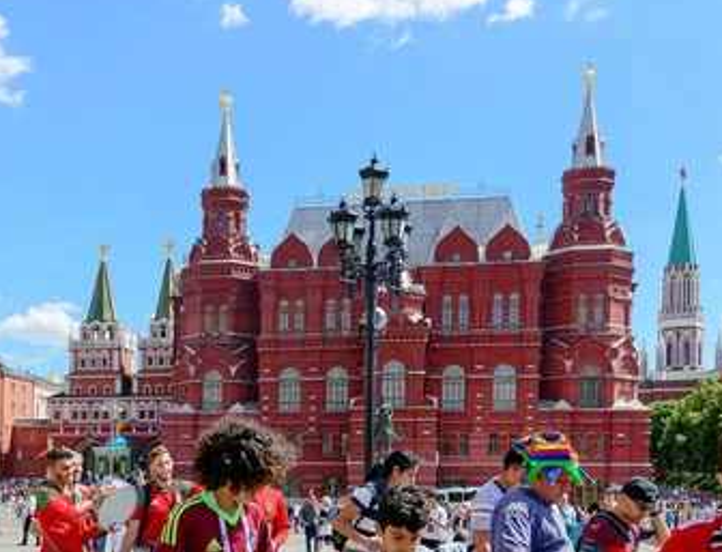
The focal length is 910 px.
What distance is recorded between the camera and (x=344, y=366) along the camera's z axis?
2192 inches

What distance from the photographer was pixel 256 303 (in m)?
60.0

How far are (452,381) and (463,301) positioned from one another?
5.08 m

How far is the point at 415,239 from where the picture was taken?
60.8 meters

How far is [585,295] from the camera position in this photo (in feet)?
176

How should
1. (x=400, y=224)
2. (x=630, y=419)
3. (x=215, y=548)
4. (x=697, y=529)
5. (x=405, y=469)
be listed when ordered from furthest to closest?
(x=630, y=419)
(x=400, y=224)
(x=405, y=469)
(x=215, y=548)
(x=697, y=529)

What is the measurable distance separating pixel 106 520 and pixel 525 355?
47503 mm

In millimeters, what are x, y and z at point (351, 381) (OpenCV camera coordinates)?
(-567, 6439, 55093)

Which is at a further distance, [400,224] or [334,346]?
[334,346]

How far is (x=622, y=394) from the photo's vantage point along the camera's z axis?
172 feet

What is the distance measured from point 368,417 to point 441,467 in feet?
134

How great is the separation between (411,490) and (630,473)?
49634 mm

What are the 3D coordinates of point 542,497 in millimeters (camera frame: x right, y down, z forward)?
(946, 1151, 4597)

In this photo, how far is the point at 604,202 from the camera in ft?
183

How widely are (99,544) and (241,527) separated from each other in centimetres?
990

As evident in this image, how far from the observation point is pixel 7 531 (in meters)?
34.0

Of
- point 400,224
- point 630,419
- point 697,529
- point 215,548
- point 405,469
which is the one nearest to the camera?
point 697,529

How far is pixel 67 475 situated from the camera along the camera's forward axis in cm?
704

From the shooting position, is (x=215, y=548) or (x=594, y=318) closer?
(x=215, y=548)

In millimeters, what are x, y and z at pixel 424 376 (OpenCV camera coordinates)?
(3785, 6012, 53478)

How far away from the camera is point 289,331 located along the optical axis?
188 ft

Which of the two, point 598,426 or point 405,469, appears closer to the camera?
point 405,469

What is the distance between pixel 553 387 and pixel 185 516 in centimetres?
5182
